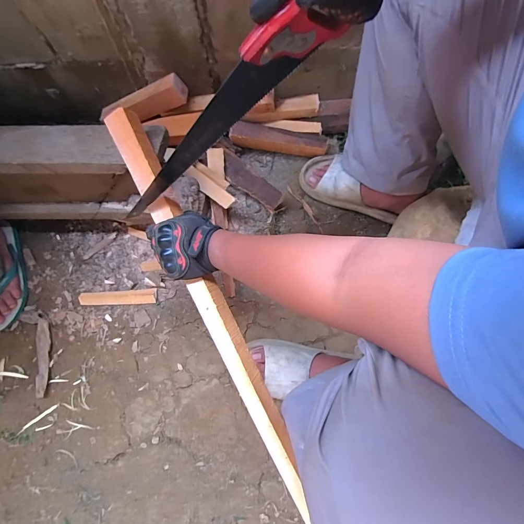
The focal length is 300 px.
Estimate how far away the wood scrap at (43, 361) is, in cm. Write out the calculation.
Opposite edges: (44, 315), (43, 398)
True size ≈ 18.9 cm
Apparent size = √((44 − 43)² + (398 − 315)²) = 83 px
Depth = focal length × true size ÷ apparent size = 300 × 18.9 ÷ 83 = 68.3 cm
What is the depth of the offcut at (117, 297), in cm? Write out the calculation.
Opposite edges: (78, 301), (156, 295)
True size ≈ 18.7 cm
Apparent size = √((156 − 78)² + (301 − 295)²) = 78 px
Depth = focal length × true size ÷ apparent size = 300 × 18.7 ÷ 78 = 71.9 cm
